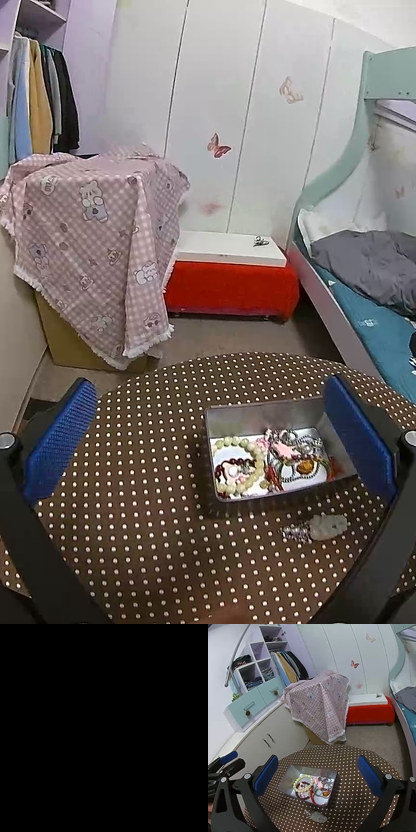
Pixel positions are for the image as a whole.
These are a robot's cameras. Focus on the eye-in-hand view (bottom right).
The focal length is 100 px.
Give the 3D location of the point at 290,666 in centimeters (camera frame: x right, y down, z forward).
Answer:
(-28.5, -80.0, 109.8)

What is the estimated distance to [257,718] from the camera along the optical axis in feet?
2.860

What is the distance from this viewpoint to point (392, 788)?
0.043 metres

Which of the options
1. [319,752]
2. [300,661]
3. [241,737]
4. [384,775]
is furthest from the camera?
[300,661]

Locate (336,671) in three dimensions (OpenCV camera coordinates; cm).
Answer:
(36.6, -84.9, 127.9)

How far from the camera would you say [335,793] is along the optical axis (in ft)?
0.720

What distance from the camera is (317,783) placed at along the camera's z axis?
260 mm

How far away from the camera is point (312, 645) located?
111.6 cm

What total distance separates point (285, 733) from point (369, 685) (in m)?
1.348

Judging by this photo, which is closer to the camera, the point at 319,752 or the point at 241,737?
the point at 319,752

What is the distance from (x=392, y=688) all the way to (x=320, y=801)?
4.854ft

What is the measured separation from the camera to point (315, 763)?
33.1 centimetres

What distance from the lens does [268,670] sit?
3.233ft

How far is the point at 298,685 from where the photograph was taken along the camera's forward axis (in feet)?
3.499

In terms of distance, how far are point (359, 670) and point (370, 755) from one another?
1354 millimetres

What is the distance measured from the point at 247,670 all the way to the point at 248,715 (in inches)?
21.97

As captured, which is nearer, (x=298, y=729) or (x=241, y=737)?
(x=241, y=737)
